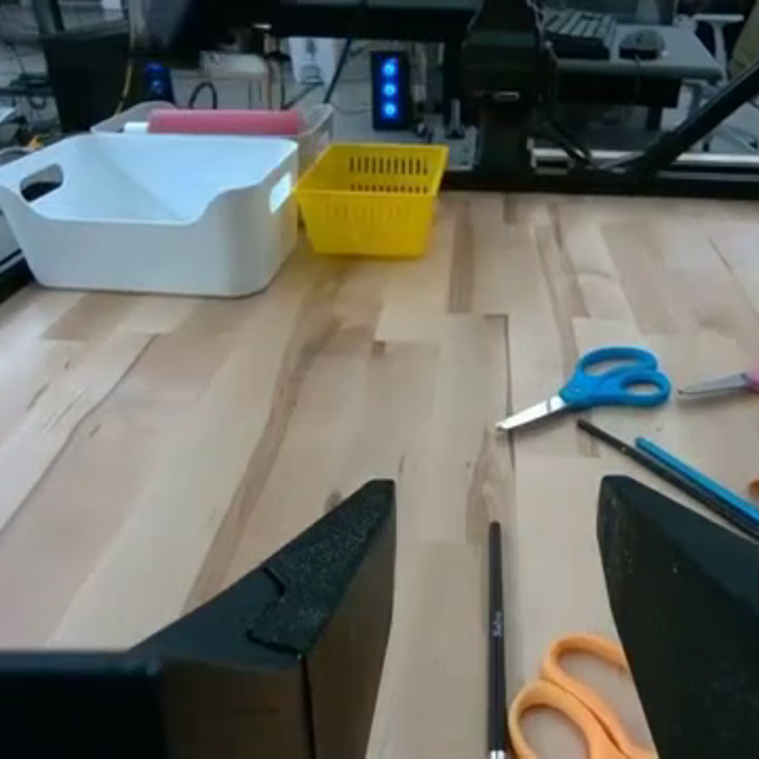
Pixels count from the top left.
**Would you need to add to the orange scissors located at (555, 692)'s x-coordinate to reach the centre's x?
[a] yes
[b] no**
[b] no

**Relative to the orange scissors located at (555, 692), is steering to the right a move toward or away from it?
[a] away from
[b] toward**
[b] toward

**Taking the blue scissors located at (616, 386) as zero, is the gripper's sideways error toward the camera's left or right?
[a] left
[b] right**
[a] left

